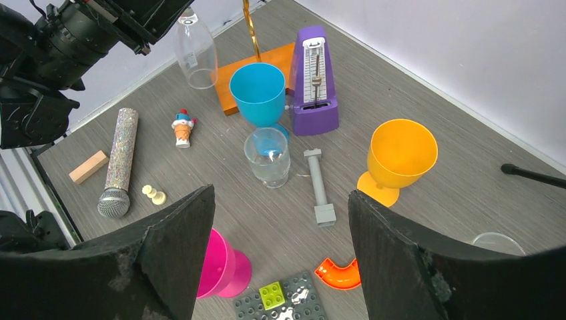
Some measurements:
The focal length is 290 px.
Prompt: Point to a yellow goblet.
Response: <398, 153>

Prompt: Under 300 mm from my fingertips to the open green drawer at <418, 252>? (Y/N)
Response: open green drawer not visible

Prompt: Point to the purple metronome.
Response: <314, 80>

